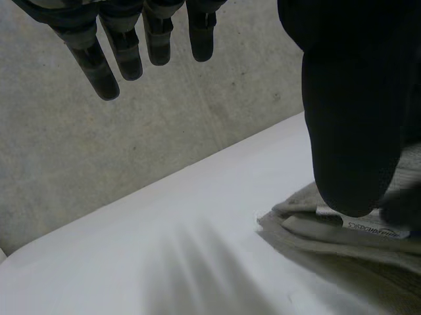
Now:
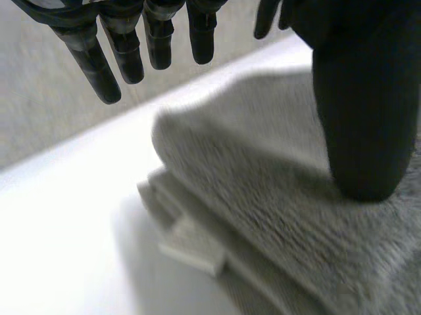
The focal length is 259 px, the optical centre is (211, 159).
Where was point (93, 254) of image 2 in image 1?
hidden
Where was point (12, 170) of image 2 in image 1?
[117, 203]
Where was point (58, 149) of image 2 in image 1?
[154, 187]
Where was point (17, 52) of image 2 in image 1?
[131, 107]
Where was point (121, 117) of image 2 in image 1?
[206, 160]
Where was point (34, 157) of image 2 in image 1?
[133, 193]
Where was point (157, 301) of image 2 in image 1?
out of view
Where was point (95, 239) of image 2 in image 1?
hidden
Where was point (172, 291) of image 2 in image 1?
out of view
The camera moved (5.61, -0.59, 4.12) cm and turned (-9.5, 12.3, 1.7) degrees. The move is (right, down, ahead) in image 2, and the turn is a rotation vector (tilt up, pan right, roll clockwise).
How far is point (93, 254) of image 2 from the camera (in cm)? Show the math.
In image 1: hidden, so can't triangulate
Depth ≈ 31.9 cm
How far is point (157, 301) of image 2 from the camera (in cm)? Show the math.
In image 1: out of view, so can't triangulate
Depth ≈ 26.6 cm
